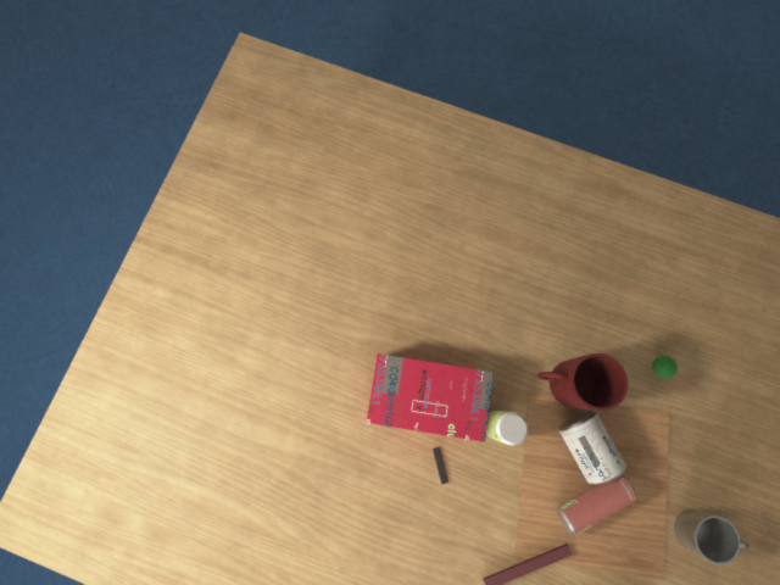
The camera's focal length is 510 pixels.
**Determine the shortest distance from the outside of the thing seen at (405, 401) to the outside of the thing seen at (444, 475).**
About 25 mm

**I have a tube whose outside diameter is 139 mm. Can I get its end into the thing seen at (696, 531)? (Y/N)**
N

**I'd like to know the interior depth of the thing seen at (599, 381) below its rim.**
About 121 mm

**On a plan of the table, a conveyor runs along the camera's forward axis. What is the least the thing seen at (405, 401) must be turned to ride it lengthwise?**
About 83°

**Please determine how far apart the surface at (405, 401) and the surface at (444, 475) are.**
About 176 mm

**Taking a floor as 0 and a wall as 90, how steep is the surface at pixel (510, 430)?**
About 0°

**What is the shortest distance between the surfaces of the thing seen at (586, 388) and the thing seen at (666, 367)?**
About 106 mm

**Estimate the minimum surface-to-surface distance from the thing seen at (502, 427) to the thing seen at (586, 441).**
About 82 mm

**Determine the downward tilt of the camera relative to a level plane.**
About 78°

